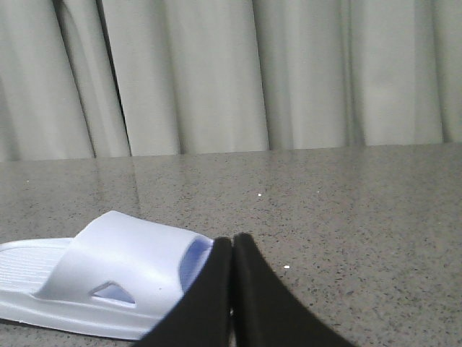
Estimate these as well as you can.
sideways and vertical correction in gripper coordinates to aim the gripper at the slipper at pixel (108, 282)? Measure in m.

left: 0.081 m; down: 0.082 m

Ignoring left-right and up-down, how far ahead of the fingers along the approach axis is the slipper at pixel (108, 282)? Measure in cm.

9.4 cm

